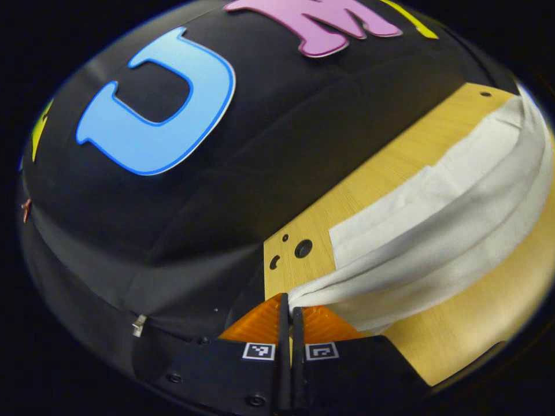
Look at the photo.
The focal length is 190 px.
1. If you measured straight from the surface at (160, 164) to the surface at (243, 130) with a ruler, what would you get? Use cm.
18.3cm
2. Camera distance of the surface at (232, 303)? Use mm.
557mm
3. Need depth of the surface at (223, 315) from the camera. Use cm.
52.8cm
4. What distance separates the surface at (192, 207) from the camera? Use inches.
16.4in
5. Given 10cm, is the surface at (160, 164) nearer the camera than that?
No
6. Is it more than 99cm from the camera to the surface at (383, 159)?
No
